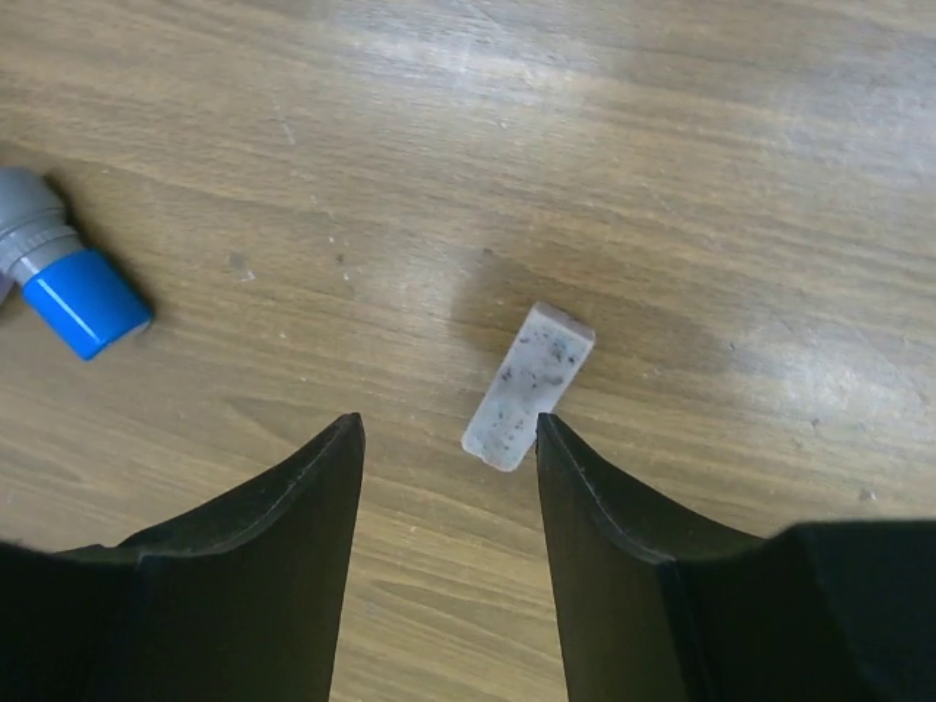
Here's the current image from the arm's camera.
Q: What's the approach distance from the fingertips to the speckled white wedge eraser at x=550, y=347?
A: Estimated 3.4cm.
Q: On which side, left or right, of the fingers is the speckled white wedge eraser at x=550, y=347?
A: Right.
